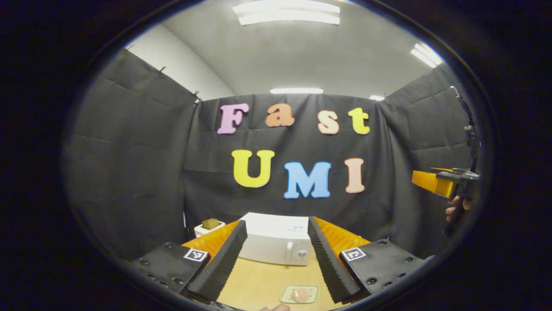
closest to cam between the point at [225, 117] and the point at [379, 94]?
the point at [225, 117]

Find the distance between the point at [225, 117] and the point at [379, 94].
3.49 metres

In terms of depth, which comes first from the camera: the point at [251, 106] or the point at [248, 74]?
the point at [251, 106]

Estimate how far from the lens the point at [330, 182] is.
1.05 metres

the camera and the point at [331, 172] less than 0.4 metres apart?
no

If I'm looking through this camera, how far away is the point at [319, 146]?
1.12 metres

